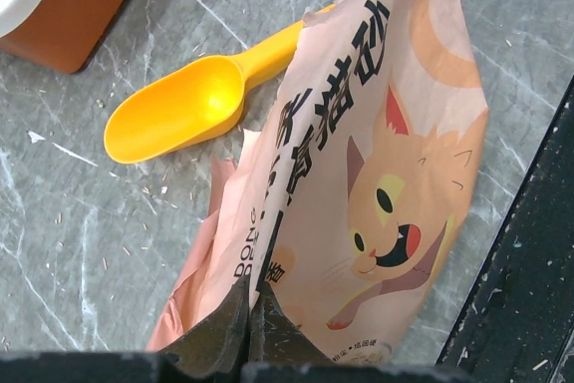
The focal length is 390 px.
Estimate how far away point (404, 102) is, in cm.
18.5
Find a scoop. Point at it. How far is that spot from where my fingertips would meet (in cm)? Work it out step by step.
Where the fingertips would meet: pixel (256, 288), depth ≈ 14.9 cm
Scoop: pixel (178, 105), depth ≈ 31.9 cm
Forward = object depth − fingertip depth = 31.9 − 14.9 = 17.0 cm
Right of the fingertips ≈ -7.0 cm
Down from the fingertips ≈ -13.0 cm
Total distance = √(forward² + right² + down²) = √(17.0² + (-7.0)² + (-13.0)²) = 22.5 cm
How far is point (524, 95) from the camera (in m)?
0.29
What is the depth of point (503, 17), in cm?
30.9
